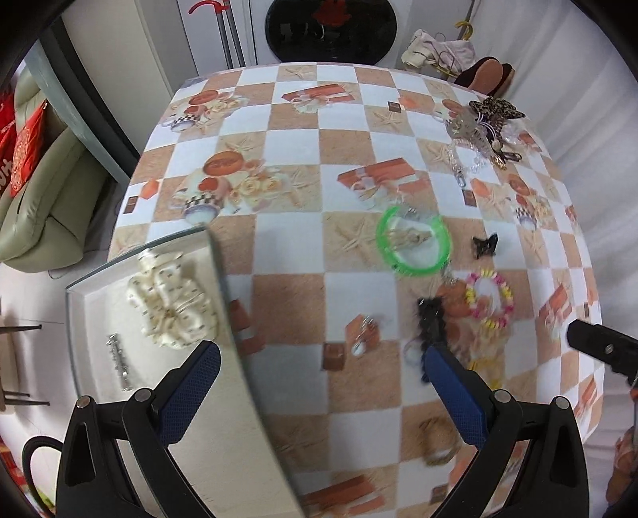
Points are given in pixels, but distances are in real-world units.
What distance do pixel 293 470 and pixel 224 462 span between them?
6.6 centimetres

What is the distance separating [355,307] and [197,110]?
1.211 ft

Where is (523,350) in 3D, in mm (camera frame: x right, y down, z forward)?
(242, 94, 211)

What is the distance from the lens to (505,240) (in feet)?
0.82

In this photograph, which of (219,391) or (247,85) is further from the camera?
(247,85)

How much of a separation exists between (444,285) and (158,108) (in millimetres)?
968

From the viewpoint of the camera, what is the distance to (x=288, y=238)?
23.5 centimetres

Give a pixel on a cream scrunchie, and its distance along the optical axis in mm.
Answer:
[173, 302], 173 mm

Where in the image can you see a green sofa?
[43,191]

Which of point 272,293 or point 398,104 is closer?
point 272,293

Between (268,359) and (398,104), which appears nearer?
(268,359)

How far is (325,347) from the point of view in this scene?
0.21m

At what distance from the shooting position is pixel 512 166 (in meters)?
0.29

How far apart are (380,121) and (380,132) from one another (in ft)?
0.09

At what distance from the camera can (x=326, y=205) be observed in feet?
0.81

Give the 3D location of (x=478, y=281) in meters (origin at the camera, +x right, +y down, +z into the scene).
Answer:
(0.172, 0.009, 0.232)

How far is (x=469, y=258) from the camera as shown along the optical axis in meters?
0.24

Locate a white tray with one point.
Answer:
(99, 318)

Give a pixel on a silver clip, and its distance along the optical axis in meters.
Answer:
[119, 360], 0.178 meters

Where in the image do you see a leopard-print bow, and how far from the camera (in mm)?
[497, 109], 293 mm

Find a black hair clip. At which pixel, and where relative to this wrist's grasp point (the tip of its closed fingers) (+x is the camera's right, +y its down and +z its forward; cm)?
(431, 318), offset (10.1, 0.8, 7.9)

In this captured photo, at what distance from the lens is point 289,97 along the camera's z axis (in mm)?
296

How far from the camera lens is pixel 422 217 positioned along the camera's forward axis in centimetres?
24.9
